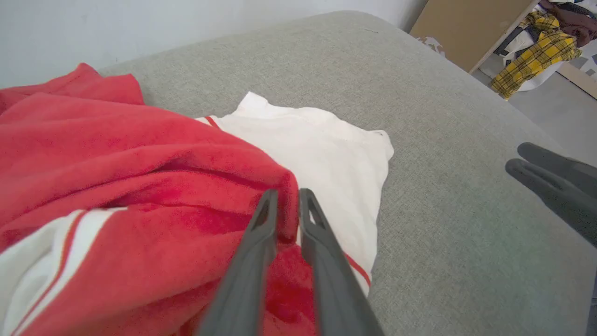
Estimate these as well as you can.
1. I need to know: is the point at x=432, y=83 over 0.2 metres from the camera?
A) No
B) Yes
B
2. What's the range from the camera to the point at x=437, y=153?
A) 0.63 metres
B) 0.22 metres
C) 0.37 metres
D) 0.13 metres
B
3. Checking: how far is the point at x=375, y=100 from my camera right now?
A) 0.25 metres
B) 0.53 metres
A
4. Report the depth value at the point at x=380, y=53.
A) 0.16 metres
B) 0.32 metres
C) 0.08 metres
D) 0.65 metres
B
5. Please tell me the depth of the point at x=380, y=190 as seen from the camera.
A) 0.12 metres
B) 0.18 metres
B
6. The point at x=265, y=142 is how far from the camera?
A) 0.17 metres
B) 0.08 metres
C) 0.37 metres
A
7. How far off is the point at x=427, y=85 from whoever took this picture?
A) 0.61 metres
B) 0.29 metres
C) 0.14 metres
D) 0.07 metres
B
